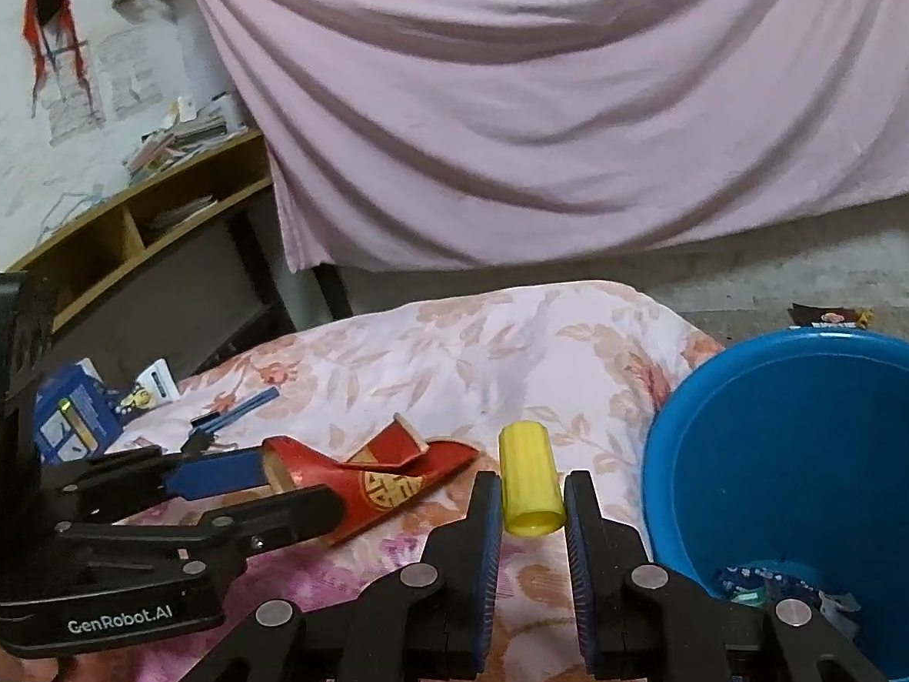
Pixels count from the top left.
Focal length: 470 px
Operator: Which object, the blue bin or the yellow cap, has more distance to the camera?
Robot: The blue bin.
